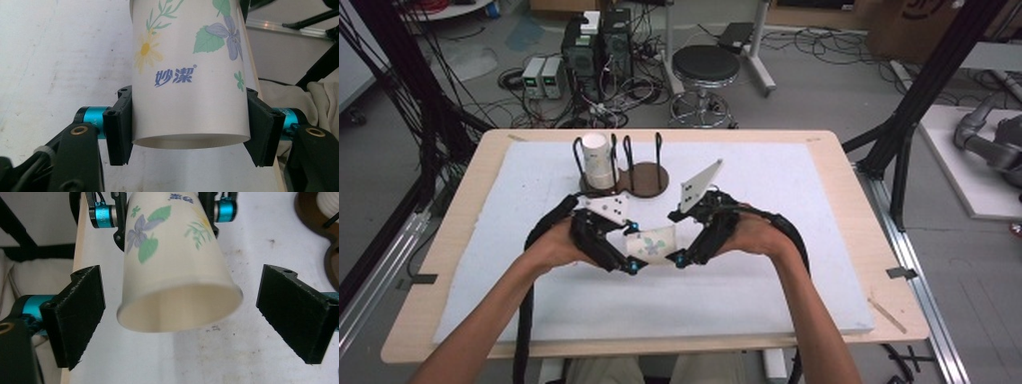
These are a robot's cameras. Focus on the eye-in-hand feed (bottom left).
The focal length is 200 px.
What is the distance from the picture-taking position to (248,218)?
278 mm

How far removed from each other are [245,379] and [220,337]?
0.159 ft

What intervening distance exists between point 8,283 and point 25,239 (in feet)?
0.697

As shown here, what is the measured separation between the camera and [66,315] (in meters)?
0.069

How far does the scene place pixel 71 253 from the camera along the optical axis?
0.460 m

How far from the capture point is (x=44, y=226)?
2.852ft

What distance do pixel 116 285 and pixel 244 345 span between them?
0.538 ft

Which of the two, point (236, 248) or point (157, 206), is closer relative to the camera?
point (157, 206)

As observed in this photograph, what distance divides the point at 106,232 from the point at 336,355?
1.022 feet

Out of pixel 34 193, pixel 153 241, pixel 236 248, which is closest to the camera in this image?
pixel 153 241

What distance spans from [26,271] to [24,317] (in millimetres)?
409

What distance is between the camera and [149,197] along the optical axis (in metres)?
0.113

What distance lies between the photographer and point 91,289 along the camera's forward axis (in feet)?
0.296

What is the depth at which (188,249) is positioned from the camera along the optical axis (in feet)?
0.293

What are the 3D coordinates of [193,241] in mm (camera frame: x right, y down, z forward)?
(11, -22, 93)

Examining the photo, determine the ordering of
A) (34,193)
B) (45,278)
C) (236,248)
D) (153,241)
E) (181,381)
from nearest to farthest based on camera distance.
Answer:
(153,241) → (181,381) → (236,248) → (45,278) → (34,193)

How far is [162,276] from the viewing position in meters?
0.083

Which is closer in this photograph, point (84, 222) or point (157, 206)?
point (157, 206)

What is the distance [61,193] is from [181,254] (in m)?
1.108

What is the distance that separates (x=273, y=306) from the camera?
3.75 inches

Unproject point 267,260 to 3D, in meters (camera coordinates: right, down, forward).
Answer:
(0.126, -0.036, 0.254)

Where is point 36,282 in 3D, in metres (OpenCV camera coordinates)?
(-0.272, -0.011, 0.391)

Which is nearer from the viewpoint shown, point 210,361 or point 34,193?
point 210,361
